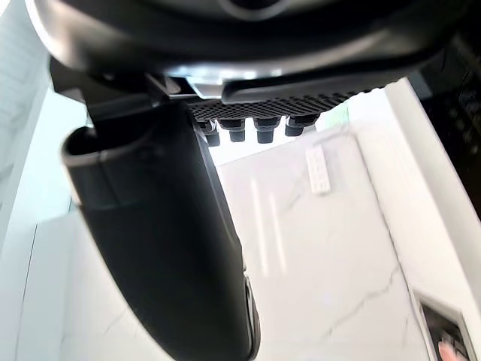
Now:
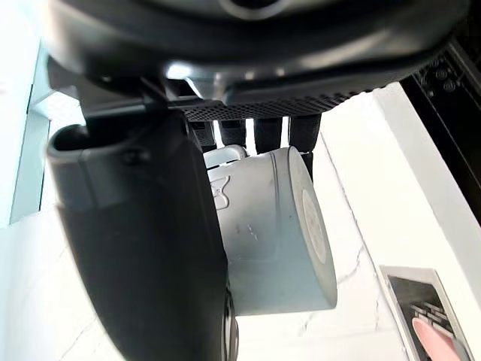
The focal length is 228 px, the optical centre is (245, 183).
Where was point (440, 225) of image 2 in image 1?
[467, 275]
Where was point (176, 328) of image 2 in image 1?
on the gripper
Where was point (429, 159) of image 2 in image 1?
[464, 208]
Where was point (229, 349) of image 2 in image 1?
on the gripper
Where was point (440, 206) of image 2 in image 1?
[469, 256]
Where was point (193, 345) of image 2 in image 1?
on the gripper
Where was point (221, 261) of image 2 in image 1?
on the gripper
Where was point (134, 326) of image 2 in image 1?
on the gripper
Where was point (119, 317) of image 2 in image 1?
on the gripper
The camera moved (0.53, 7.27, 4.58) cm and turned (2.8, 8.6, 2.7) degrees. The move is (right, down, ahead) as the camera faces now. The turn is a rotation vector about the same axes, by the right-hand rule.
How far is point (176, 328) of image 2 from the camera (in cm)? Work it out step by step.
Same point in image 1: it moves with the camera, so can't triangulate
Depth ≈ 6.0 cm
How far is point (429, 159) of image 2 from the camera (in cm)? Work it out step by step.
Same point in image 1: (464, 208)
Lens distortion: small
Corrected for the turn = (464, 208) rotated by (-2.8, -8.6, -2.7) degrees = (408, 207)
Disparity in y = 207 - 159 = 48 px
Pixels from centre = 207 - 183 = 24 px
Depth = (focal length · move down - pixels from centre · move ahead) / disparity = (228 · 7.27 - 24 · 4.58) / 48 = (1657.56 - 109.92) / 48 = 1547.64 / 48 = 32.2 cm
